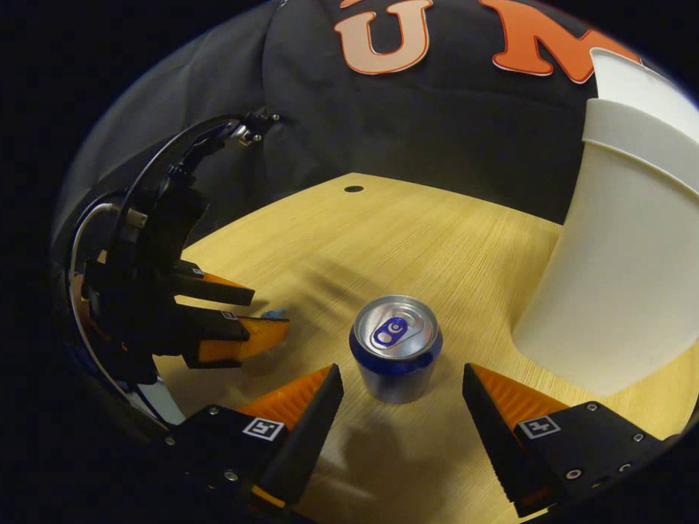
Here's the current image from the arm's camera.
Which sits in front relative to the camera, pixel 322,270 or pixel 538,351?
pixel 538,351
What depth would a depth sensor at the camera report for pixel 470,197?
54.0 cm
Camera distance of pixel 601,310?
10.8 cm
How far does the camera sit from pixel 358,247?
43.1 cm
